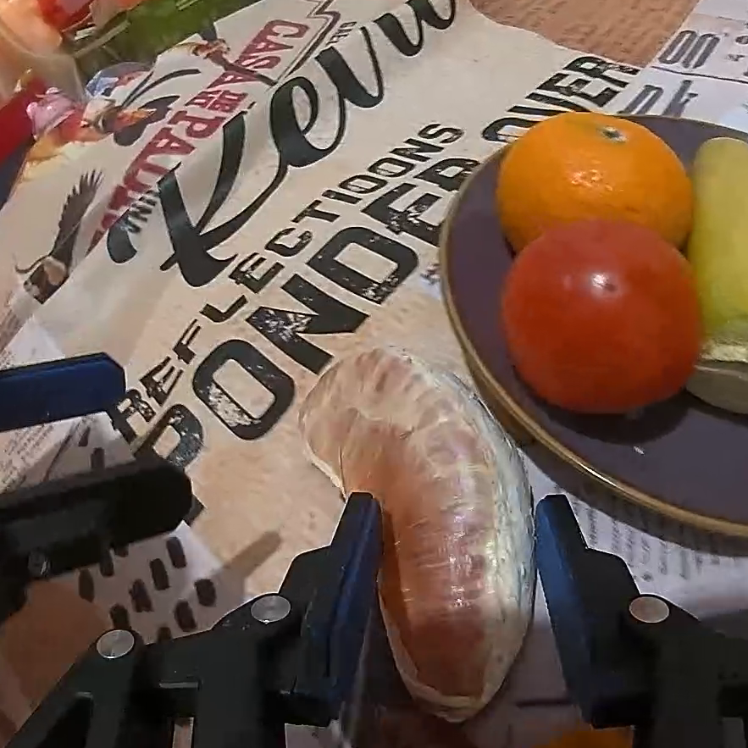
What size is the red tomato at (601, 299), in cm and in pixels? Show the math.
Actual size ≈ 4.4 cm
Edges: (601, 220), (601, 412)
Size in the image = 412 - 220 = 192 px
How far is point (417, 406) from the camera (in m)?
0.130
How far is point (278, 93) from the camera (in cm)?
24.5
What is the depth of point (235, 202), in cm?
23.1
